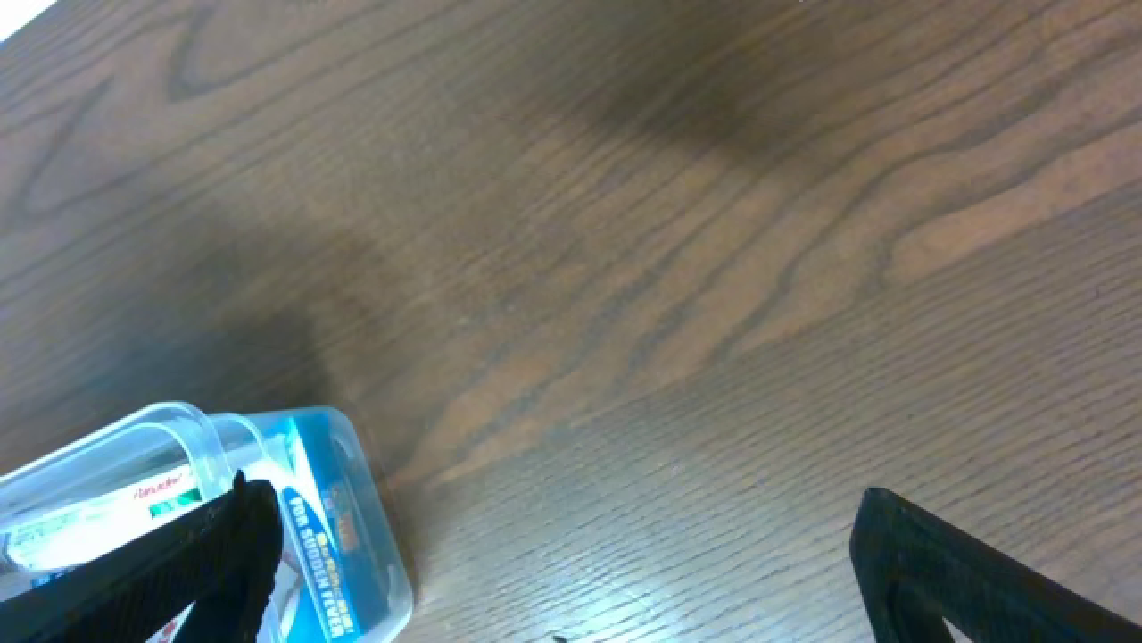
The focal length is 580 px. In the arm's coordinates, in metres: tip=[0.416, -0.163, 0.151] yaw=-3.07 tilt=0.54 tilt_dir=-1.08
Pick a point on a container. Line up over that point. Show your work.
Container: pixel (132, 475)
Spot straight below the gripper: (654, 422)
Error right in the picture: about -0.192 m
Error up in the picture: about -0.019 m
Picture right, in the arm's axes = (cos(yaw), sin(yaw)) = (cos(-3.07), sin(-3.07)) = (-0.997, -0.072)
Picture up, in the arm's axes = (-sin(yaw), cos(yaw)) = (0.072, -0.997)
Move = error right * picture right + error up * picture up = -0.192 * (-0.997, -0.072) + (-0.019) * (0.072, -0.997) = (0.190, 0.033) m
New position = tip + move = (0.416, -0.163) + (0.190, 0.033) = (0.606, -0.130) m
Length of the move = sqrt(0.190^2 + 0.033^2) = 0.193 m
Lined up before the move (within 0.02 m)? 0.193 >= 0.02, so no
